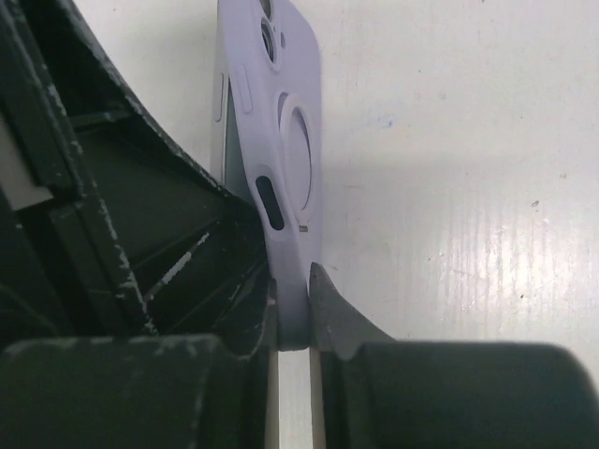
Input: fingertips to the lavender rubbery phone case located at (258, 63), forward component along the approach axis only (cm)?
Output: 3.1 centimeters
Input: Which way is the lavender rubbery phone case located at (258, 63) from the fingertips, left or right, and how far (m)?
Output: left: 0.012 meters
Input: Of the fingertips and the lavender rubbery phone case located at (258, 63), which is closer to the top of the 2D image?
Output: the lavender rubbery phone case located at (258, 63)
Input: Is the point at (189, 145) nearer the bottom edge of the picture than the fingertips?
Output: no
